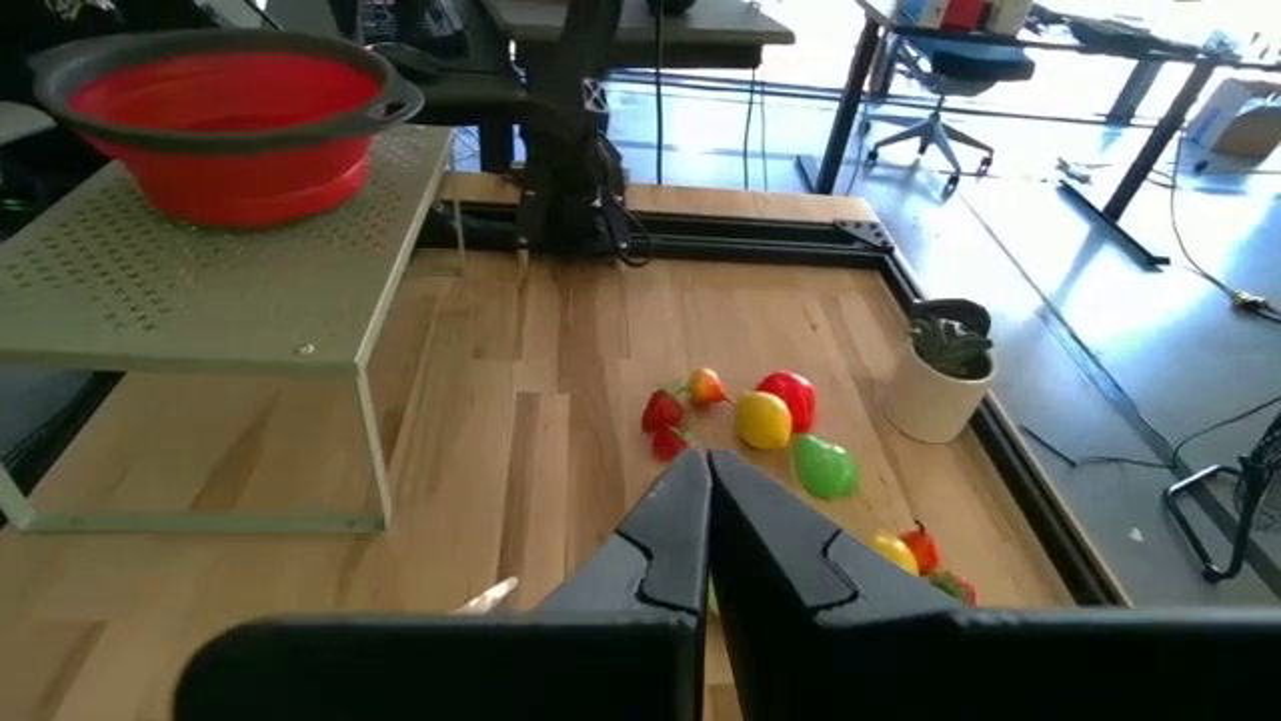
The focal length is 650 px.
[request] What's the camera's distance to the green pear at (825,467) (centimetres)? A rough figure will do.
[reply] roughly 51 centimetres
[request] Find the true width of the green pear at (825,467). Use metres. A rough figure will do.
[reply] roughly 0.05 metres
